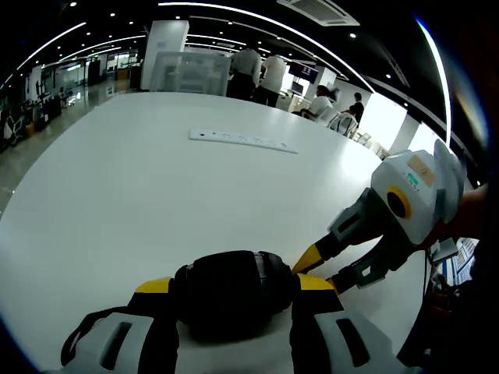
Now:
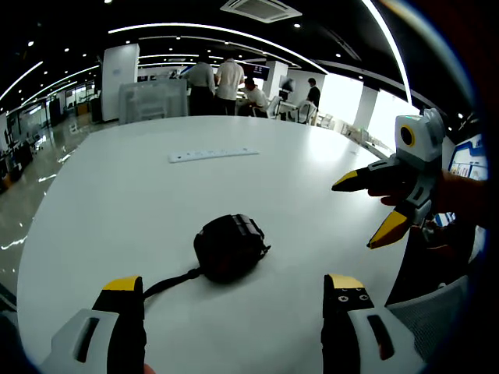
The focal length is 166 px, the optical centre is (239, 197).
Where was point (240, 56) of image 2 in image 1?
[290, 54]
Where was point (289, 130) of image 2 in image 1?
[328, 138]
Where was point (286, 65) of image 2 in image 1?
[334, 74]
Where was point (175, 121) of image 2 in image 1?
[211, 98]
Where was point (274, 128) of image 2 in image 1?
[314, 131]
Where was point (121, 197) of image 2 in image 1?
[117, 167]
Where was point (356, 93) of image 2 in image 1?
[398, 119]
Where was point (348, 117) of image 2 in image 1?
[385, 141]
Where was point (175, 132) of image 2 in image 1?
[206, 109]
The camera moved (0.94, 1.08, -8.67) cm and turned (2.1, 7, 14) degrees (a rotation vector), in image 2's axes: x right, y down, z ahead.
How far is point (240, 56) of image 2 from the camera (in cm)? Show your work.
Match in image 1: (290, 54)
Lens distortion: too large to triangulate
Depth ≈ 482.6 cm
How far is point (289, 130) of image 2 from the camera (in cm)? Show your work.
Match in image 1: (328, 138)
Lens distortion: too large to triangulate
Depth ≈ 90.9 cm
